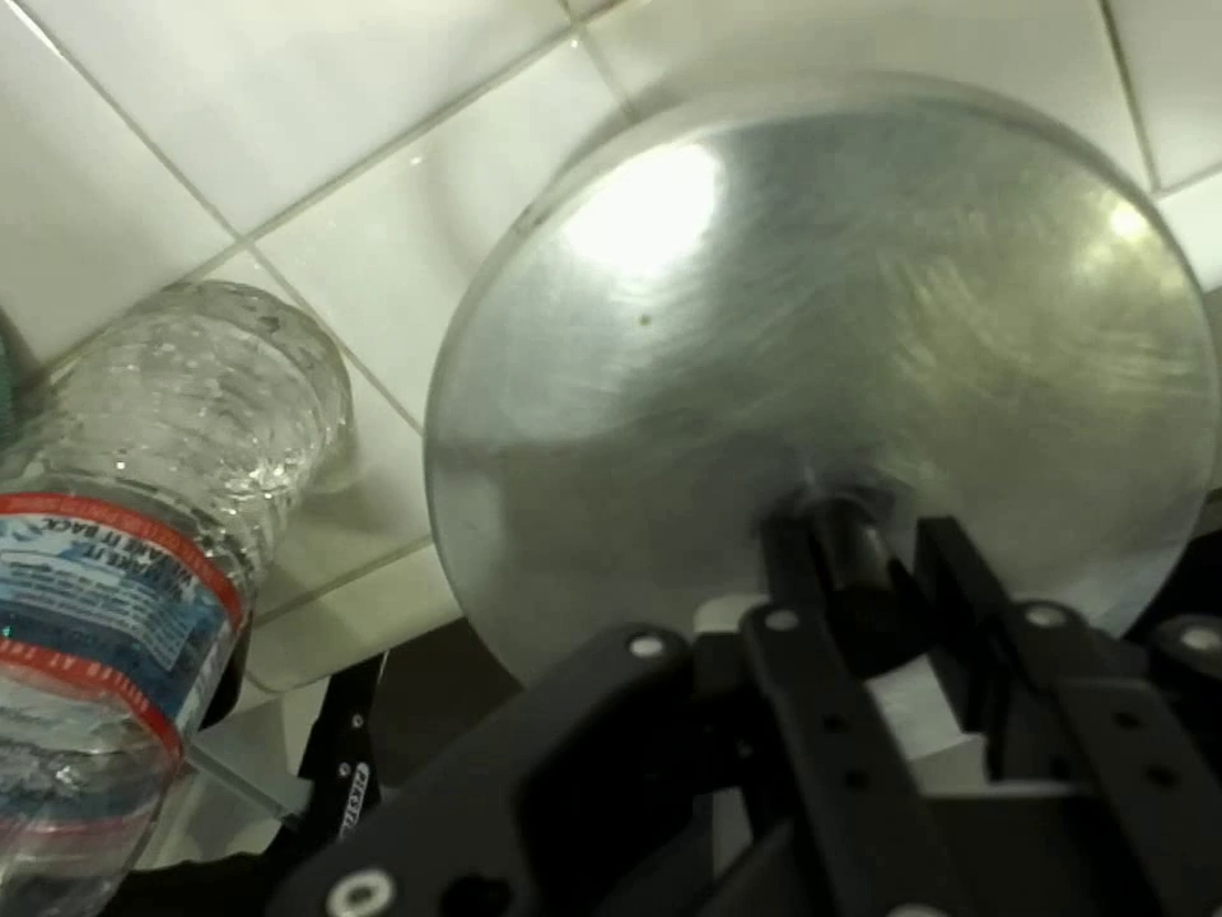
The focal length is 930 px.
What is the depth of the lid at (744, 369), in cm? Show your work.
Real span ≈ 13.6 cm
Endpoints: (429, 395), (1210, 332)
Span in pixels = sqrt((1210 - 429)^2 + (395 - 332)^2) = 784 px
Depth = focal length * real span / span in pixels = 930 * 13.6 / 784 = 16.1 cm
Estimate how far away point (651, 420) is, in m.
0.165
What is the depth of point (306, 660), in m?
0.372
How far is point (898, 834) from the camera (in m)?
0.080
